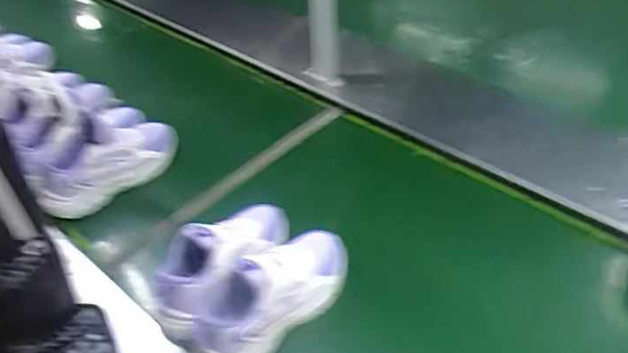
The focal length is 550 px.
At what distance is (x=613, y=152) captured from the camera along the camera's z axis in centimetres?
91.1

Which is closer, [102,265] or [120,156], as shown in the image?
[102,265]

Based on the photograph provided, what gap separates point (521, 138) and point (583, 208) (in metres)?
0.17

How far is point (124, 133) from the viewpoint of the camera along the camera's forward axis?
101.8 centimetres

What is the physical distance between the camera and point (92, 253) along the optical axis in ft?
2.83

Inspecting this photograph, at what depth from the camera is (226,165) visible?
3.656 feet

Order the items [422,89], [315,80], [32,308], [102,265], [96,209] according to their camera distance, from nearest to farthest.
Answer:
[32,308] → [102,265] → [96,209] → [422,89] → [315,80]

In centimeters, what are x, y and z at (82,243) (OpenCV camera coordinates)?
(-37.6, 11.0, 88.4)

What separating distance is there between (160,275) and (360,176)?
455 millimetres

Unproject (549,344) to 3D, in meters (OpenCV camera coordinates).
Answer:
(0.327, 0.233, 0.746)

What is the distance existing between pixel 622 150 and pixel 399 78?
44.0 cm

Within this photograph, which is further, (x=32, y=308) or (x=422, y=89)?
(x=422, y=89)

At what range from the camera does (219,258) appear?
73.6 centimetres

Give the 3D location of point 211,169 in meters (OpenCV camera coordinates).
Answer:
(-0.206, -0.014, 1.102)

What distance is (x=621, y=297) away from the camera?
70.8cm

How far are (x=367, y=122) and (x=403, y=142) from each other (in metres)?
0.09

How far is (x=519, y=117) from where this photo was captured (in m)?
1.00

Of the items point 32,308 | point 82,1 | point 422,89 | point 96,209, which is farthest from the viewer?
point 82,1

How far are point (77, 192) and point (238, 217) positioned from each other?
30.6 centimetres

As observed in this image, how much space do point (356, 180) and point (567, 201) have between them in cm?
36.3

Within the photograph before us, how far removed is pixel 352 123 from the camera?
1077mm

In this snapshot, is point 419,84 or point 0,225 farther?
point 419,84

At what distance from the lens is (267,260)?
29.64 inches
